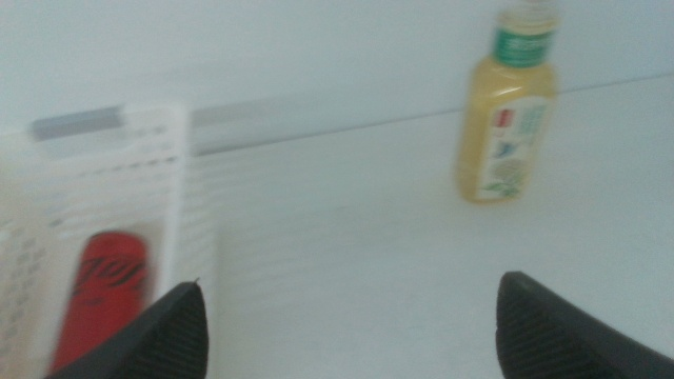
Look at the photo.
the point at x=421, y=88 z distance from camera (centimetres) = 55.3
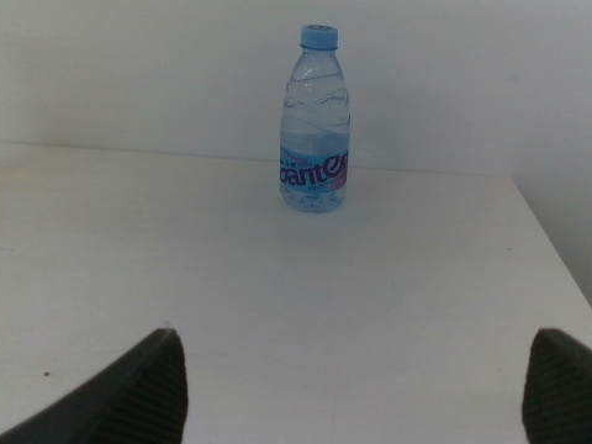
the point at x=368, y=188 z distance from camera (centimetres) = 60.0
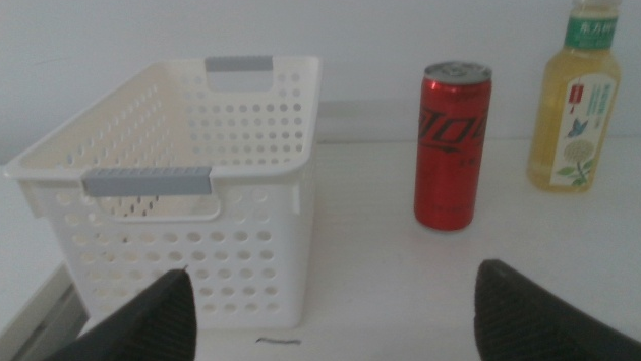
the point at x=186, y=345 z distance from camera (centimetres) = 11.0
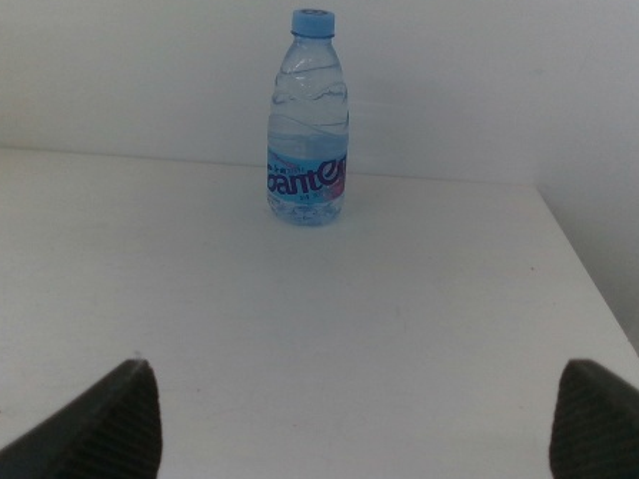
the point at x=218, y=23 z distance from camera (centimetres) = 57.7
